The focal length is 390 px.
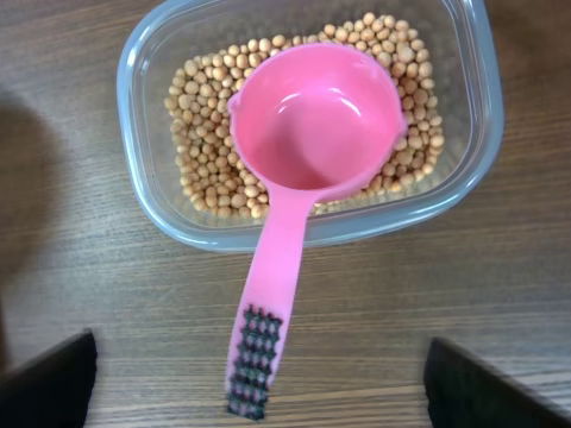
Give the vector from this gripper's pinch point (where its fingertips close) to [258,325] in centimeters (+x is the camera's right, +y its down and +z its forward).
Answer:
(-0.4, 0.9, 5.6)

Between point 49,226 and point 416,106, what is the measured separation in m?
0.243

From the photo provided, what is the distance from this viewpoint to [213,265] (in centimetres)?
24.5

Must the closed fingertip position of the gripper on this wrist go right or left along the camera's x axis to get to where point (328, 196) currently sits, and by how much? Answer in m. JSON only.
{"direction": "right", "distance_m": 0.025}

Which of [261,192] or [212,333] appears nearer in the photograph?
[261,192]

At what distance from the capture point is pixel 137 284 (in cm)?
25.0

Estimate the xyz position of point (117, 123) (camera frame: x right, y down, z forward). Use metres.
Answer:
(-0.112, -0.060, 0.248)

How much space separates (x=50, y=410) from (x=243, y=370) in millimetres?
84

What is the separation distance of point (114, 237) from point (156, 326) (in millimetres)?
65

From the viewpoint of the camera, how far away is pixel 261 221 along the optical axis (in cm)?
18.9

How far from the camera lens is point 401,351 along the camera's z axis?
0.772ft

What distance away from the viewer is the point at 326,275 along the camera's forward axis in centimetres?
23.8

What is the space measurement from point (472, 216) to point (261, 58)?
150mm

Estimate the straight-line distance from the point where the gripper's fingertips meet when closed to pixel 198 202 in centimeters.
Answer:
11.5

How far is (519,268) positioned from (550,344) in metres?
0.046

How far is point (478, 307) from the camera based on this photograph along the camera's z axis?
231mm

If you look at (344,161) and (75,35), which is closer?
(344,161)

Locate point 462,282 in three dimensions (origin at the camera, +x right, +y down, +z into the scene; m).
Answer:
(0.103, 0.040, 0.231)

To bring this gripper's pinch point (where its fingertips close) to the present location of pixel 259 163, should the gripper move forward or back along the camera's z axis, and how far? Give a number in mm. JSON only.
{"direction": "forward", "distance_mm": 75}

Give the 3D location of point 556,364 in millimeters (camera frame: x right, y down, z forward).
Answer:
(154, 86, 228)

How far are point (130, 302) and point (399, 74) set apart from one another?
21.2 centimetres

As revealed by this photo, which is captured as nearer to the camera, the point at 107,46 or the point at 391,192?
the point at 391,192

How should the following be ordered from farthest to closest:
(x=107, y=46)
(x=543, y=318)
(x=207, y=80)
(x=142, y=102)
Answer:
(x=107, y=46)
(x=543, y=318)
(x=207, y=80)
(x=142, y=102)

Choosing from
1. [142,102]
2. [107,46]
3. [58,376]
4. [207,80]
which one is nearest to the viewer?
[58,376]

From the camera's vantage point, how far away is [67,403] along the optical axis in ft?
0.255

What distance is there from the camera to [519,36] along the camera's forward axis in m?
0.225

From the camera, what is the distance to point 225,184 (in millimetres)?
206
